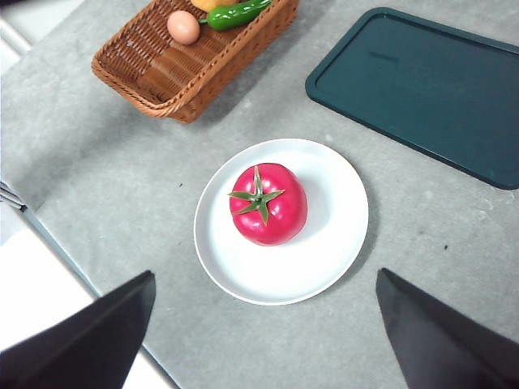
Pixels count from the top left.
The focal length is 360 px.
- the plate distance from viewpoint: 364 mm
- Distance (the egg located at (183, 26), the plate located at (333, 243)): 375 mm
- the green pepper distance from lens: 508 mm
- the plate physical width: 184 mm
- lens-to-egg distance: 520 mm
